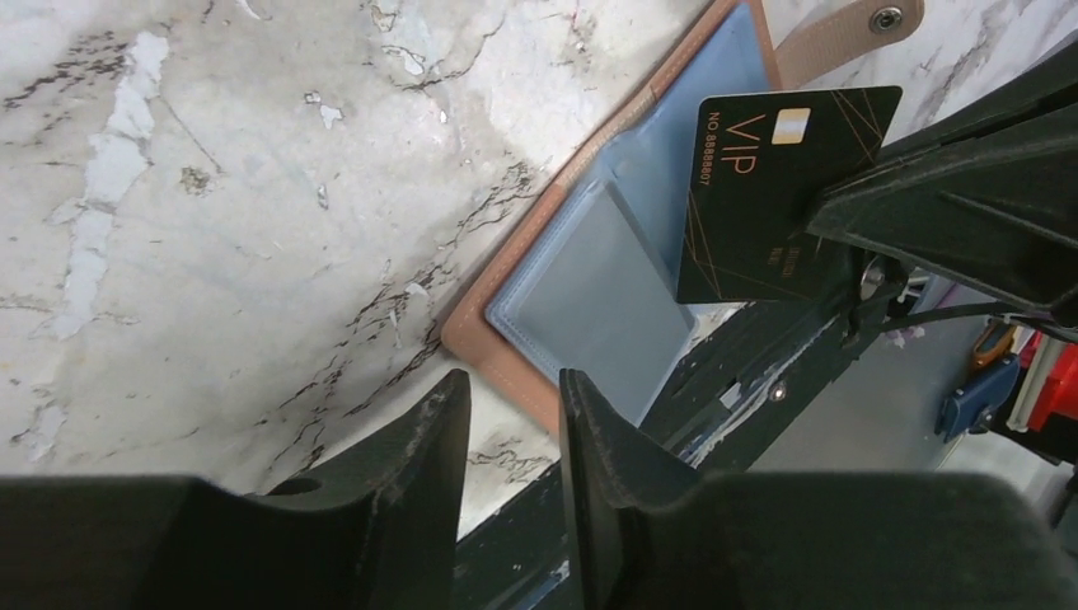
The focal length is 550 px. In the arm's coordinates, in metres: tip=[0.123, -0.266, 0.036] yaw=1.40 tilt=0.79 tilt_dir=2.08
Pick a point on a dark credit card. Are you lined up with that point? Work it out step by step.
Dark credit card: pixel (783, 142)
Where the gripper would land, going straight down: (473, 351)
Offset right in the image ≈ 0.083 m
Offset up in the image ≈ 0.059 m
Image right, in the arm's axes = (cos(yaw), sin(yaw)) = (cos(1.40), sin(1.40)) = (0.170, 0.985)
Image up, in the arm's axes = (-sin(yaw), cos(yaw)) = (-0.985, 0.170)
Move = offset right · image right + offset up · image up = 0.083 · (0.170, 0.985) + 0.059 · (-0.985, 0.170) = (-0.044, 0.092) m
New position = tip + move = (0.123, -0.266) + (-0.044, 0.092) = (0.079, -0.174) m
Distance to move = √((-0.044)² + 0.092²) = 0.102 m
Lined up (within 0.02 m)? 0.102 ≥ 0.02, so no
